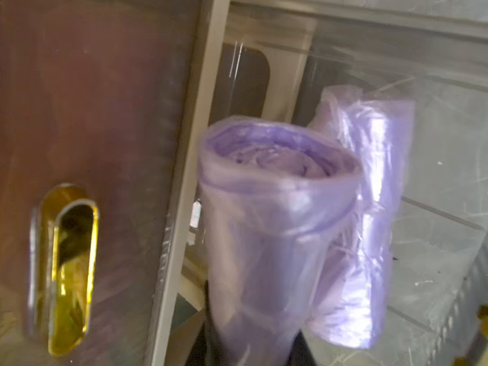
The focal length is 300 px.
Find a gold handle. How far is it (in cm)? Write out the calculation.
Location: (66, 216)
Endpoints: (55, 357), (69, 184)
Size in pixels = √((69 - 55)² + (357 - 184)²) = 174 px
True size ≈ 5.9 cm
Depth = focal length × true size / size in pixels = 300 × 5.9 / 174 = 10.2 cm
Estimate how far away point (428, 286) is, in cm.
21.6
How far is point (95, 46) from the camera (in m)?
0.089
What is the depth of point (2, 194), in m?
0.080
